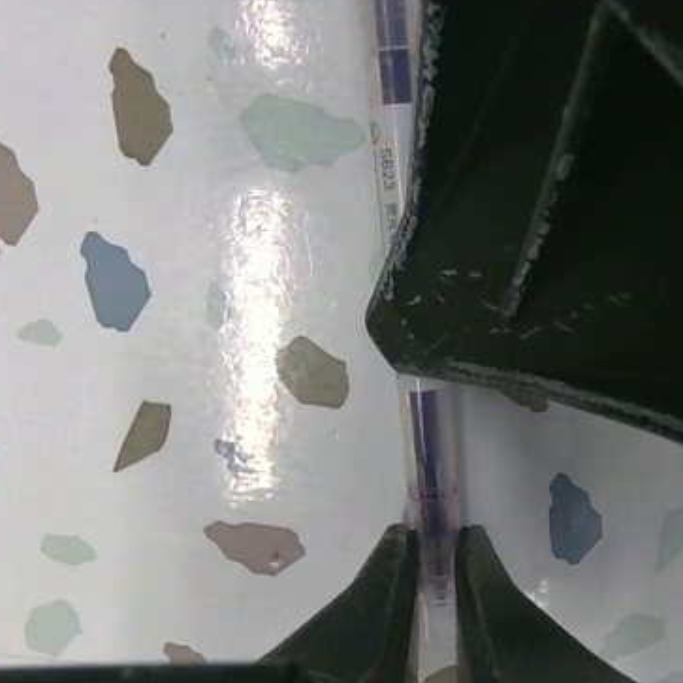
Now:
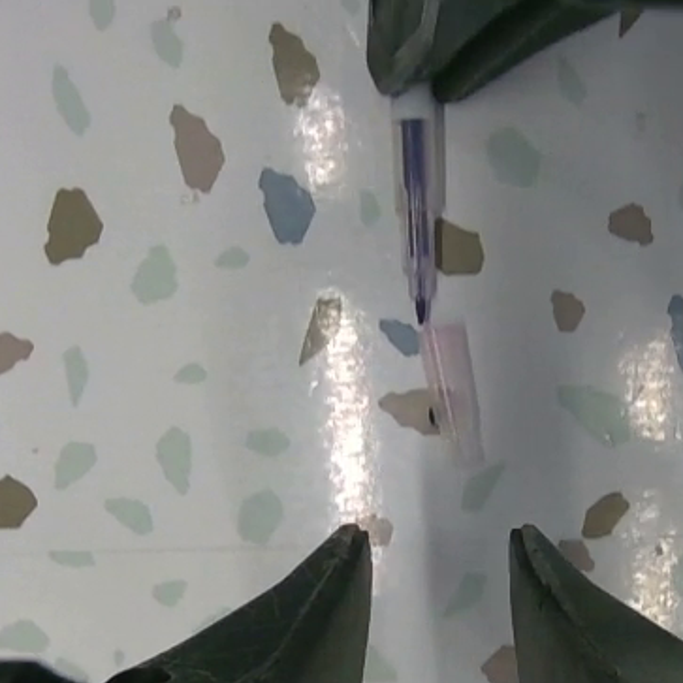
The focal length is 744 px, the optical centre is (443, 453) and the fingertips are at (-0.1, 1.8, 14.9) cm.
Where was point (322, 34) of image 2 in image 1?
[181, 77]
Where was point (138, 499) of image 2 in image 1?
out of view
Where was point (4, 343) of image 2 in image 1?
out of view
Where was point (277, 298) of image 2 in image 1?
[92, 390]
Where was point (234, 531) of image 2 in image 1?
[19, 638]
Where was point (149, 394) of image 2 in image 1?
out of view
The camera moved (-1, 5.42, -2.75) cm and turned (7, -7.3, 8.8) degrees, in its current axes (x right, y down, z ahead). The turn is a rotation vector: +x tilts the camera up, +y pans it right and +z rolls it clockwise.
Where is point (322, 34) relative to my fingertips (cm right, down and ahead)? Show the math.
Same point in image 1: (181, 77)
Lens distortion: small
Without the rotation = (181, 77) rotated by (-7, 7.3, -8.8) degrees = (250, 229)
Parallax in y = 229 - 34 = 195 px
Pixels from centre = 229 - 453 = -224 px
Depth = (focal length · move down - pixels from centre · move ahead) / parallax = (744 · 5.42 - (-224) · (-2.75)) / 195 = (4032.48 - 616) / 195 = 3416.48 / 195 = 17.5 cm
Right of the camera ≈ -2.9 cm
Down from the camera ≈ -10.0 cm
From the fingertips = (right, down, depth) - fingertips = (-2.9, -10.0, 17.5) - (-0.1, 1.8, 14.9) = (-2.8, -11.8, 2.6) cm
Would closing now pinch that exact spot? no
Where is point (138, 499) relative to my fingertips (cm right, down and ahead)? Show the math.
Same point in image 1: out of view, so can't triangulate
Depth by eye ≈ 19.9 cm
Right of the camera = (x - centre x) · depth / focal length = (138 - 443) · 19.9 / 744 = -8.2 cm
Down from the camera = (y - centre y) · depth / focal length = (499 - 453) · 19.9 / 744 = 1.2 cm
From the fingertips = (right, down, depth) - fingertips = (-8.2, 1.2, 19.9) - (-0.1, 1.8, 14.9) = (-8.1, -0.6, 5.0) cm
Would closing now pinch that exact spot? no
